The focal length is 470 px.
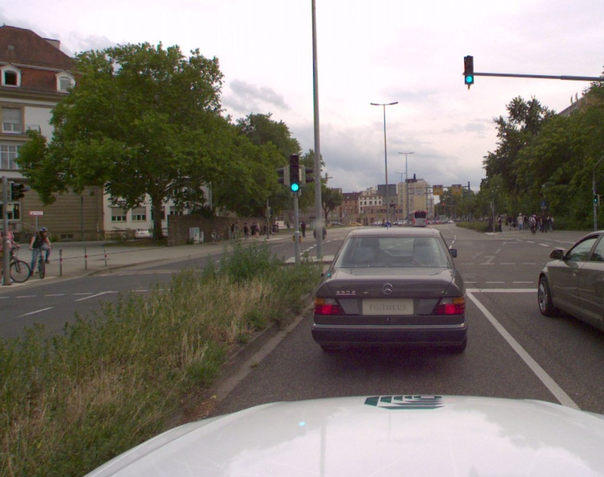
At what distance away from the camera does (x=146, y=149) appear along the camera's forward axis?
3592 centimetres

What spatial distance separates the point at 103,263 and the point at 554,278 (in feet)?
68.2

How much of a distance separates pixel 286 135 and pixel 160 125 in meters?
39.0

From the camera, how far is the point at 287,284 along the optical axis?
26.1ft

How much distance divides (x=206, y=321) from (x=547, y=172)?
5516 centimetres

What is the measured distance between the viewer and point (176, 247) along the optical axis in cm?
3569

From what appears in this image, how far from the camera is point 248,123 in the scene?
69.2 metres

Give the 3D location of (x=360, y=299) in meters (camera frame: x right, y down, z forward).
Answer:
(0.61, 0.59, 4.62)

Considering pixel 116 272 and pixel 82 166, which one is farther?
pixel 82 166

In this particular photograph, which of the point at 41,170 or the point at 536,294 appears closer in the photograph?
the point at 536,294

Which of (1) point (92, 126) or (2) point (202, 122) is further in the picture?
(2) point (202, 122)

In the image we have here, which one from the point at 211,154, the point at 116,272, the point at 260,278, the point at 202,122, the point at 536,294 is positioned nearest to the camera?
the point at 260,278

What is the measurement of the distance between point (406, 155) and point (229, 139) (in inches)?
1539

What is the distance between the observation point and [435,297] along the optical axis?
4.41 m

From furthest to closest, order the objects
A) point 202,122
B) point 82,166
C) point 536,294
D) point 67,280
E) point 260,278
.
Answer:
point 202,122 → point 82,166 → point 67,280 → point 536,294 → point 260,278

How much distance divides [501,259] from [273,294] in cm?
1200

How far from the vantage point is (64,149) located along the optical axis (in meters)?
39.4

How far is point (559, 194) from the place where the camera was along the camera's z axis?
4321cm

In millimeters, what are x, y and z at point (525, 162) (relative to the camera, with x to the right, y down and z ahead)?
(24703, -8215, 47880)

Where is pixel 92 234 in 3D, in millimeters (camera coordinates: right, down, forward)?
(-19938, -502, 52238)

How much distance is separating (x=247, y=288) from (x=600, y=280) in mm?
4915

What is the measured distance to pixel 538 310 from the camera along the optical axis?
7.26 metres

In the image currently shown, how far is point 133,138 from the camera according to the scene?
132ft
